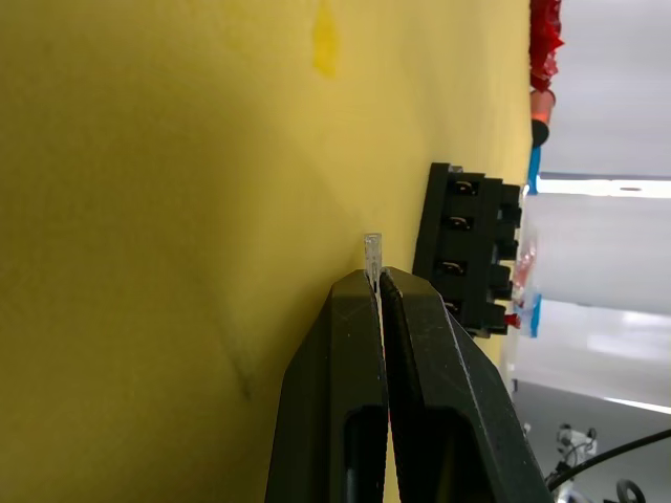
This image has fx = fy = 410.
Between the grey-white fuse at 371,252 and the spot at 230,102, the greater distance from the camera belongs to the grey-white fuse at 371,252.
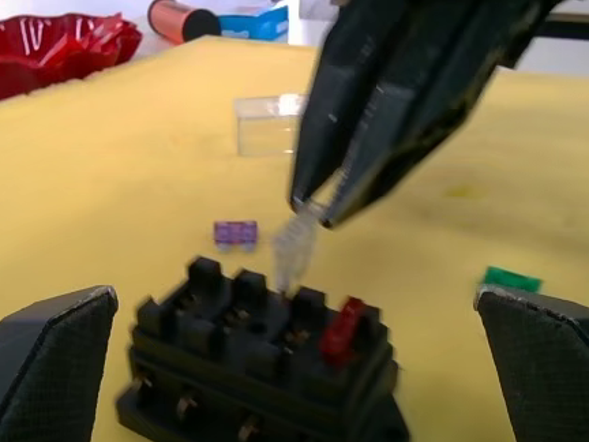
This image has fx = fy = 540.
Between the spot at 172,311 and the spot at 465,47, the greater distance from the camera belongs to the spot at 172,311.
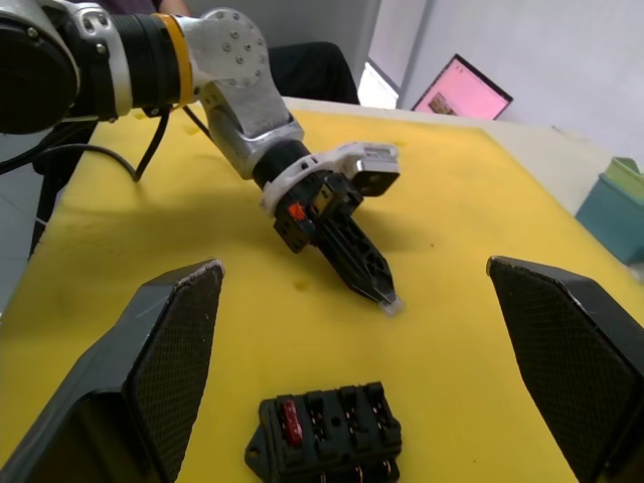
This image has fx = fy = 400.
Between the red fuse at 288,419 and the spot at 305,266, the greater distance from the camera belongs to the spot at 305,266.
